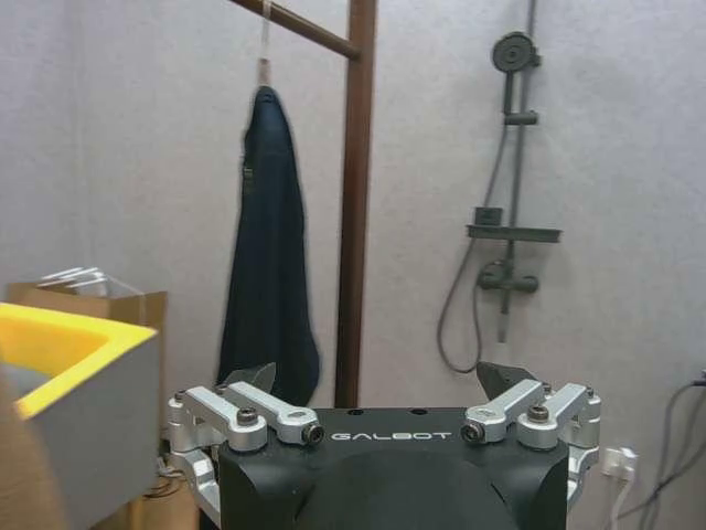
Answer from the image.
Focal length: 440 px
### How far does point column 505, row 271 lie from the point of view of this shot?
1.41 metres

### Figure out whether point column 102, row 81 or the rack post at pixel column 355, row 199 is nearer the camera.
the rack post at pixel column 355, row 199

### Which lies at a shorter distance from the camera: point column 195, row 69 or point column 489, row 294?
point column 489, row 294

